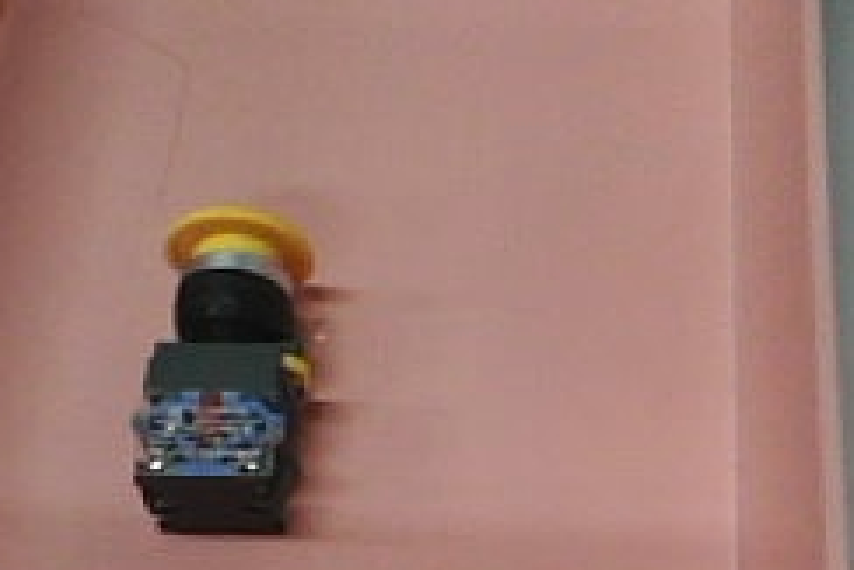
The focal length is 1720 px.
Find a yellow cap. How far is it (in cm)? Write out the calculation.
Position in the image: (218, 229)
Endpoints: (170, 234), (309, 247)
Size in the image = sqrt((309 - 170)^2 + (247 - 234)^2) = 140 px
Actual size ≈ 3.5 cm
Depth = focal length * actual size / size in the image = 1720 * 3.5 / 140 = 43.0 cm
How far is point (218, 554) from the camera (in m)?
0.427
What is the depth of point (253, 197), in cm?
48.2
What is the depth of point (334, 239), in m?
0.474
